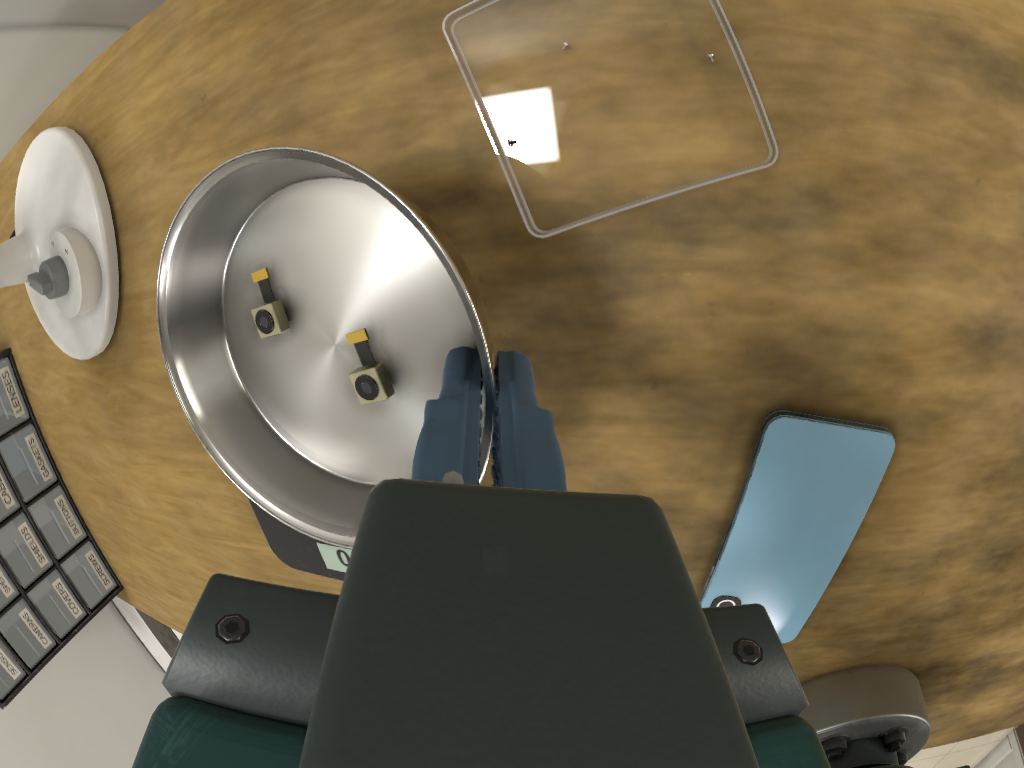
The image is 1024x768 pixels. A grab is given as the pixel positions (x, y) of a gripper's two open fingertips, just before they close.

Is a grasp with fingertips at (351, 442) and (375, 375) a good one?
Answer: No

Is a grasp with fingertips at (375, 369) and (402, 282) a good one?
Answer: No

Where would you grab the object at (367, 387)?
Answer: [[342, 387], [415, 371]]

